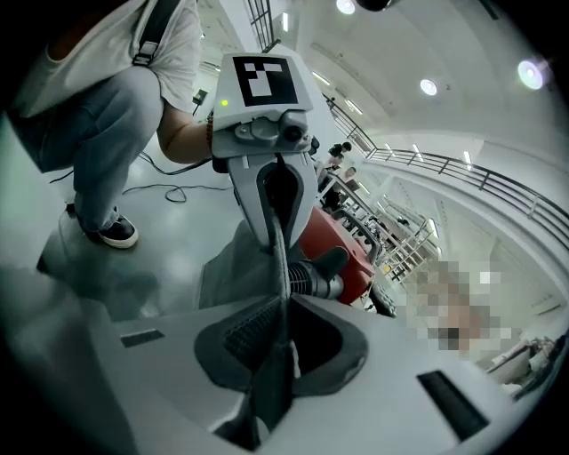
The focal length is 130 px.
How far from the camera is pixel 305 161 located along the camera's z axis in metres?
0.147

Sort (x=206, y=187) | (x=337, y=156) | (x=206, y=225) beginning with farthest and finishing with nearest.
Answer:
(x=337, y=156) > (x=206, y=187) > (x=206, y=225)

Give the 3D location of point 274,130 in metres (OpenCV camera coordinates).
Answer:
(-0.011, -0.095, 0.114)

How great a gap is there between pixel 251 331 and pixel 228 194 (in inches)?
35.79

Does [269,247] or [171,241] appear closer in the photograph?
[269,247]

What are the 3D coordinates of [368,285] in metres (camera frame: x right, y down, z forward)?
(0.153, 0.109, 0.214)

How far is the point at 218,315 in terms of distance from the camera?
6.1 cm

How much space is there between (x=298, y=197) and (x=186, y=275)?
0.427 m

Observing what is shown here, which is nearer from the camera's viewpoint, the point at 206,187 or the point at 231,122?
the point at 231,122

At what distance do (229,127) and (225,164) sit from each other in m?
0.037

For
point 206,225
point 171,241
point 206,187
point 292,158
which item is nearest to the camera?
point 292,158

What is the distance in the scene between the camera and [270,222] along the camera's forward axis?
0.435ft

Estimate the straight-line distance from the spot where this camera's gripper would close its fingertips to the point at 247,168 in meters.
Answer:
0.114

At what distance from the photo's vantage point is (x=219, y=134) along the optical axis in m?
0.107

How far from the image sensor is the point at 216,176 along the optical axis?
36.17 inches

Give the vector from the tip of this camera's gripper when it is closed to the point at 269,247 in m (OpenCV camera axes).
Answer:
(-0.009, -0.033, 0.023)

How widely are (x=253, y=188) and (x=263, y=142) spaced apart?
1.83 inches

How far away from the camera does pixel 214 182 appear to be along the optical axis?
839 millimetres

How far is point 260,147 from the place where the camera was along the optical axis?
0.120 m

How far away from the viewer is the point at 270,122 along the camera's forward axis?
0.112 metres

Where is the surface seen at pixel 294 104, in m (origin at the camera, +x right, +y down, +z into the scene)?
(0.009, -0.123, 0.107)

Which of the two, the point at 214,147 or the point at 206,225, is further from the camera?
the point at 206,225

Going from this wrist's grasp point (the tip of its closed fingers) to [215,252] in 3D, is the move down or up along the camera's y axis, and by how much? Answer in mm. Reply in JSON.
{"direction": "down", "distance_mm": 48}

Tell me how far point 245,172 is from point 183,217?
549 mm

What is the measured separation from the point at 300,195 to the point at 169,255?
0.466m

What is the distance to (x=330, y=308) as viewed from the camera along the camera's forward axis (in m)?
0.076

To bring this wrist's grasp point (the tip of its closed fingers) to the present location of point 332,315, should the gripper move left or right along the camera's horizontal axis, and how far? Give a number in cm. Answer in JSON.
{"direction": "right", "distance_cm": 3.4}
